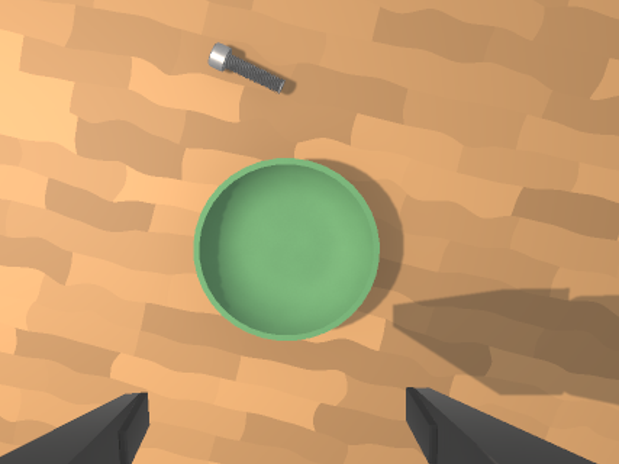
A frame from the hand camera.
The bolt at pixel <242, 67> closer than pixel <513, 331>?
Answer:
Yes.
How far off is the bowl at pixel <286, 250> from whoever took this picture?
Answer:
Roughly 238 mm.
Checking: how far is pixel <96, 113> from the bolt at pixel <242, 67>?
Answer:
Roughly 83 mm.
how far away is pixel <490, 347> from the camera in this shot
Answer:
Roughly 257 mm.
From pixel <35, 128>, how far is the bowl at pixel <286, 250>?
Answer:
Roughly 151 mm.
